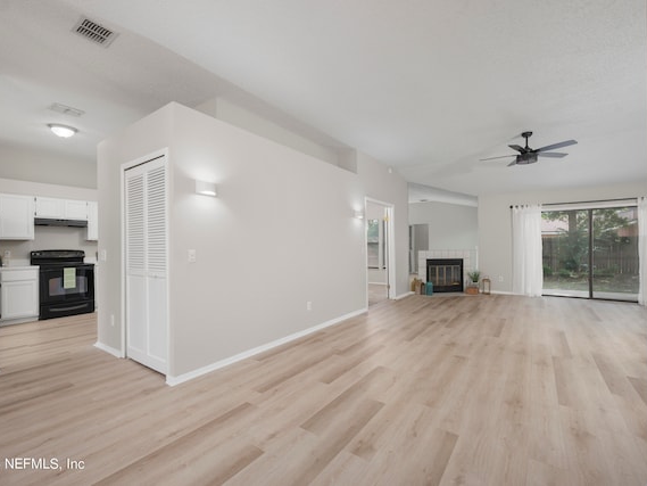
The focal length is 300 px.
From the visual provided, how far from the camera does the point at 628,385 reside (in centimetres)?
260

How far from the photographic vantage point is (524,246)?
7.66 meters

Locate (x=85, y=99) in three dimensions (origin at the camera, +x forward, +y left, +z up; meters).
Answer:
(3.49, 2.79, 1.68)

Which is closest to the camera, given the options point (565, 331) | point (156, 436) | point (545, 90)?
point (156, 436)

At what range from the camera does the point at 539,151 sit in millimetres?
4276

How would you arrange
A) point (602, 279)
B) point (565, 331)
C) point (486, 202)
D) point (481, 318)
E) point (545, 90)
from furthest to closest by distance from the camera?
point (486, 202)
point (602, 279)
point (481, 318)
point (565, 331)
point (545, 90)

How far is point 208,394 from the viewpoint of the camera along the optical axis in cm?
247

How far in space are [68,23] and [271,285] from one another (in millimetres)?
2926

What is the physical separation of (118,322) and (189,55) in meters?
2.89

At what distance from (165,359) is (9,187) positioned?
479cm

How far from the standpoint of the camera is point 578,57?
2651 millimetres

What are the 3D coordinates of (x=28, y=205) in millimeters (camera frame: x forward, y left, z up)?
(5114, 5072, 647)

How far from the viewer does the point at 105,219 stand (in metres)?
3.57

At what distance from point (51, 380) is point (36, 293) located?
3210mm

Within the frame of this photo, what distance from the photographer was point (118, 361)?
3195 millimetres

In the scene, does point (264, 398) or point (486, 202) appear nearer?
point (264, 398)

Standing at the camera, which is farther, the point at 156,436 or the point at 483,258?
the point at 483,258

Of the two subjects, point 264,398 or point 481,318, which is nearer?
point 264,398

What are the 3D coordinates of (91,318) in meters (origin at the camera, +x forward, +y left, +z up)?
(5.15, 4.02, -1.30)

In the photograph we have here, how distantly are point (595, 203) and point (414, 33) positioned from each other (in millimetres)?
7356

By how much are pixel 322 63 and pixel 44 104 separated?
3454mm

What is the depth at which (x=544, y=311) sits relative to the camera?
5.76 metres

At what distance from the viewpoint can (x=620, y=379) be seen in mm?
2717
